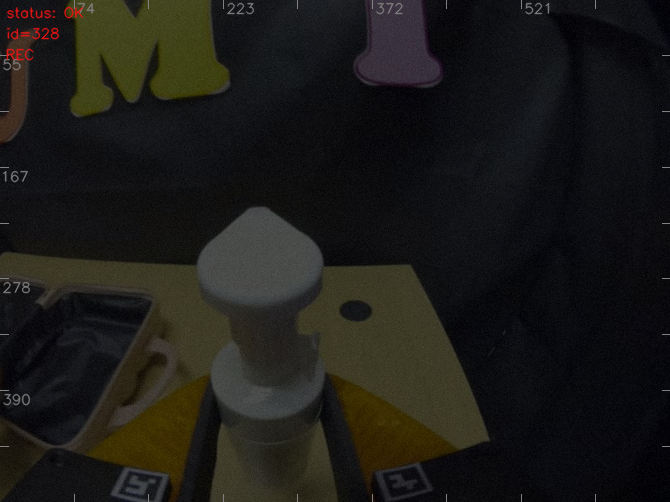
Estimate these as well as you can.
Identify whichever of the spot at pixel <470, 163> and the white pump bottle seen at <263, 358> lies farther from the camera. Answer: The spot at pixel <470, 163>, by depth.
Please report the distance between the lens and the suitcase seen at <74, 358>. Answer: It's 43.8 centimeters away.
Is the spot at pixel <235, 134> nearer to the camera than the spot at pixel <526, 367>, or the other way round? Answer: It looks like the spot at pixel <235, 134> is nearer.
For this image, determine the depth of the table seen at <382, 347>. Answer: I'd say 56.4 centimeters.
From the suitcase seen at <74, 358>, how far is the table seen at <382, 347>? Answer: approx 47.7 centimeters
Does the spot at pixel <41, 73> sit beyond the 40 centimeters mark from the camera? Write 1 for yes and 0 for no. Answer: 1
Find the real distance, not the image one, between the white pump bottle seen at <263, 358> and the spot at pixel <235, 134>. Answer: It comes to 60.9 centimeters.
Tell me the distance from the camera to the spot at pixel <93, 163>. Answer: I'd estimate 62.2 centimeters.
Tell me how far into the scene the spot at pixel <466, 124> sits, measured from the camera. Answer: Its depth is about 67.1 centimeters.
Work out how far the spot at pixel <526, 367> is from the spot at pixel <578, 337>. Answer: Straight line: 21.3 centimeters.
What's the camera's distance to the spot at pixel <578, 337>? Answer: About 77.8 centimeters from the camera.
